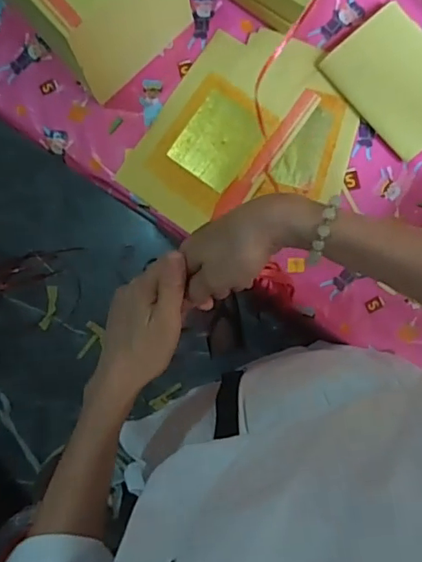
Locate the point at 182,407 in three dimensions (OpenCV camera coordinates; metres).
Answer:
(-0.032, 0.142, 0.577)

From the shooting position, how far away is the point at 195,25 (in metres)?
0.66

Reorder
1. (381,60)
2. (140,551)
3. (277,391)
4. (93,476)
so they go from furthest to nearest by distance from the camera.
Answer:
1. (381,60)
2. (277,391)
3. (93,476)
4. (140,551)

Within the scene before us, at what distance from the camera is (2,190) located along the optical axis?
1478mm

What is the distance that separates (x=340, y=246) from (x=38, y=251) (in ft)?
4.10

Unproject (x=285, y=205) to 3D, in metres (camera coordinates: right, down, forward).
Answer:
(0.051, -0.051, 0.349)

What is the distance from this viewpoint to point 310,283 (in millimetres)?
642

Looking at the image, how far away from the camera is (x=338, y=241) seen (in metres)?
0.35

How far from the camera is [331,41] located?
25.24 inches

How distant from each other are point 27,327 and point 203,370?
498mm

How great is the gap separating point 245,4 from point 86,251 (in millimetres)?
966

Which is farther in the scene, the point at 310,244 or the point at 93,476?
the point at 93,476

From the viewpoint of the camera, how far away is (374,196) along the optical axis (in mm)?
635

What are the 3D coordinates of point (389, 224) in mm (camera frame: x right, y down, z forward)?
(117, -36, 336)

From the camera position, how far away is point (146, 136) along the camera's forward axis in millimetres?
658

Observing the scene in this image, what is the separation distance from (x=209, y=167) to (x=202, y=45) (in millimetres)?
155

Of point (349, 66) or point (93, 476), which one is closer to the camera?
point (93, 476)

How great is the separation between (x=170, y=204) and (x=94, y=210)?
34.48 inches

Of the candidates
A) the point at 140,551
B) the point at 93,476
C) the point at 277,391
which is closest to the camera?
the point at 140,551

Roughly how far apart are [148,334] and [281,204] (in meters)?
0.14

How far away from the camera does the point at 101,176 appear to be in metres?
0.67

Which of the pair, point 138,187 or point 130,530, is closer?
point 130,530

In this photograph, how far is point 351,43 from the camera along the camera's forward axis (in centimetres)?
62.3
